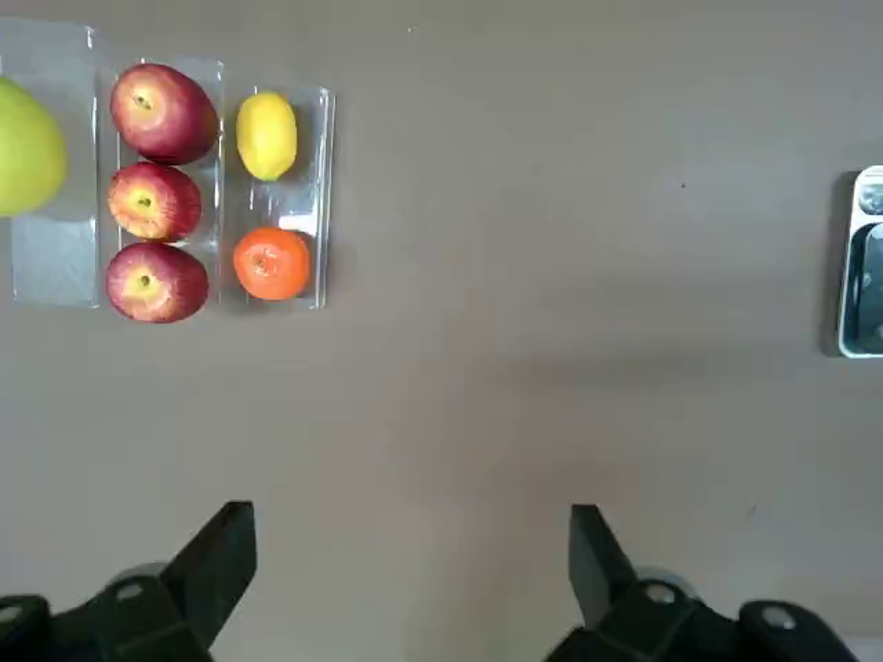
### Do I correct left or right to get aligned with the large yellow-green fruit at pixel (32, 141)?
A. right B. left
B

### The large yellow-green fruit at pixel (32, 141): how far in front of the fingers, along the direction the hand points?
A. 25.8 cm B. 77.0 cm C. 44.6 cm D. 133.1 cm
A

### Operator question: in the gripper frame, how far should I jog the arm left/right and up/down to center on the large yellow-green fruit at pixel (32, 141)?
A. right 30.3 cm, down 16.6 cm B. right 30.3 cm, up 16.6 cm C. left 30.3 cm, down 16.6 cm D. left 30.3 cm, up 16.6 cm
D

